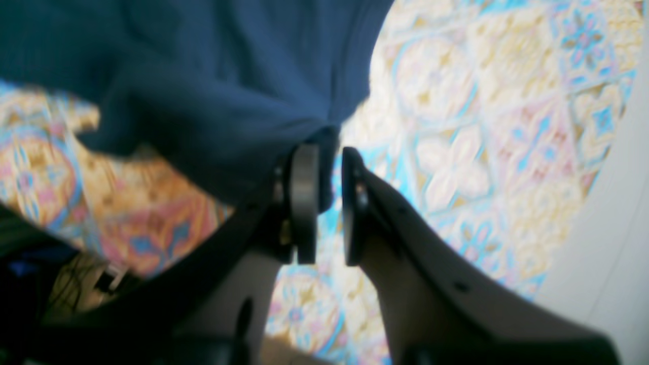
<question>What depth would a depth sensor at the camera report for pixel x=403, y=266? In centimetres, please. Format: JSON</question>
<answer>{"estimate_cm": 6.9}</answer>
<question>From pixel x=600, y=316, how far is pixel x=403, y=266? In centimetres, please. Format: JSON</question>
<answer>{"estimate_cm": 38.2}</answer>
<question>What distance is pixel x=1, y=140 from the camera at? In centimetres, please. Format: JSON</question>
<answer>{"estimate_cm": 21.1}</answer>
<question>Pixel x=600, y=316 nearer to the lens than pixel x=265, y=35? Format: JSON</question>
<answer>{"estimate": false}</answer>
<question>Which is farther away in this picture, pixel x=375, y=207 or pixel x=375, y=340? Format: JSON</question>
<answer>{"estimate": "pixel x=375, y=340"}</answer>
<question>How much distance lies between pixel x=496, y=193 and pixel x=1, y=140, point to point? In centimetres, please. Format: JSON</question>
<answer>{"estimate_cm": 42.7}</answer>
<question>How far does pixel x=496, y=193 lie from the point of view of this shot? In centimetres, please. Format: JSON</question>
<answer>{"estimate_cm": 27.2}</answer>
